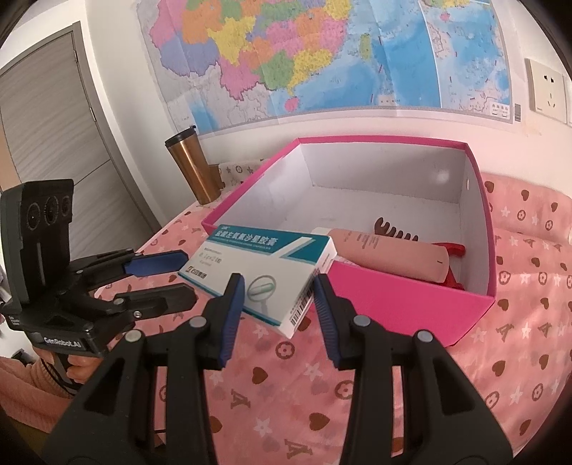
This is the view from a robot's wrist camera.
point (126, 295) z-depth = 10.3 centimeters
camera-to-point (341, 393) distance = 15.0 centimeters
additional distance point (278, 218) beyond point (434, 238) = 12.9 centimeters
